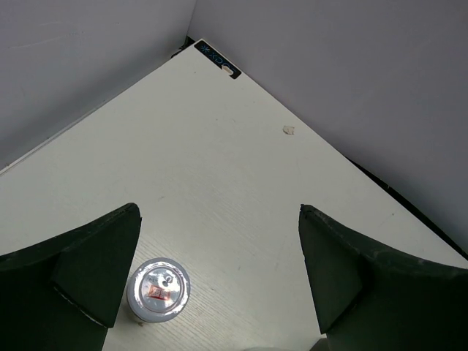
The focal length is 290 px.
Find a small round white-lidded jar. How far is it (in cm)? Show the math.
Position in the image: (158, 289)
Edge pixels: (155, 258), (161, 322)
Size in the image = sqrt((161 - 155)^2 + (322 - 258)^2) = 64 px
True size: about 6.0 cm
Distance from the camera = focal length * true size / size in the image = 290 * 6.0 / 64 = 27.2 cm
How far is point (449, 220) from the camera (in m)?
0.657
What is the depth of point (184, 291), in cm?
29.1
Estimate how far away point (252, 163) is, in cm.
52.2
